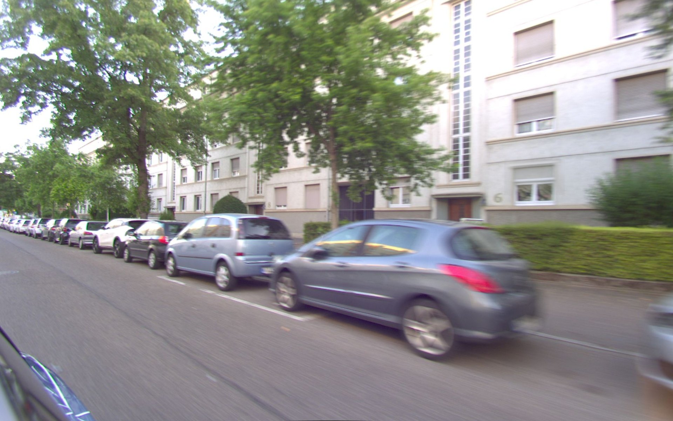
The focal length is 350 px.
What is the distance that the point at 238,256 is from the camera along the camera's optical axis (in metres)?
6.95

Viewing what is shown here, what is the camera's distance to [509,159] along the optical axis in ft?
51.7

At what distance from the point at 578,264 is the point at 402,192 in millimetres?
12204

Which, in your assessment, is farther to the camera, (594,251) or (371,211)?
(371,211)

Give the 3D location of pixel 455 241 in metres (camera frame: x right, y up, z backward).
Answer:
(1.35, -0.34, -3.80)

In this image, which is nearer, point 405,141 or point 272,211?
point 405,141

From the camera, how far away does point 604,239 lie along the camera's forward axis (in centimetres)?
762

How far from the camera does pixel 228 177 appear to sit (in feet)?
106

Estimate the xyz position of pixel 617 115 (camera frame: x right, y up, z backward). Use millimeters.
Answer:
(10928, 3477, -13364)

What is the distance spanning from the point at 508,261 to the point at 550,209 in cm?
1284

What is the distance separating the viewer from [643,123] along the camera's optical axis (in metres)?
12.6

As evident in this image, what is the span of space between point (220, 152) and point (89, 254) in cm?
1937

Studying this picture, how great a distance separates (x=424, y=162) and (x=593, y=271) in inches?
246

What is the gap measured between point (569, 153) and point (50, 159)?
47.3 metres

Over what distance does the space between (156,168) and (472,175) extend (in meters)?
38.9

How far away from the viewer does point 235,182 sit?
104ft

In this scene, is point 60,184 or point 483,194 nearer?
point 483,194

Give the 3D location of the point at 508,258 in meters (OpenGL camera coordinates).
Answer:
(2.01, -0.54, -3.98)

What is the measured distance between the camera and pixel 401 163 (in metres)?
11.4

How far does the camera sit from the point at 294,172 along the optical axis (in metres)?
26.0

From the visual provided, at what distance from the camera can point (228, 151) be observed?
3257cm

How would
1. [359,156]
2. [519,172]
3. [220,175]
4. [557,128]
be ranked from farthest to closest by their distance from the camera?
[220,175], [519,172], [557,128], [359,156]

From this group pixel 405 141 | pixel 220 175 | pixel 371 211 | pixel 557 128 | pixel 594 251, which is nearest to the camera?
pixel 594 251
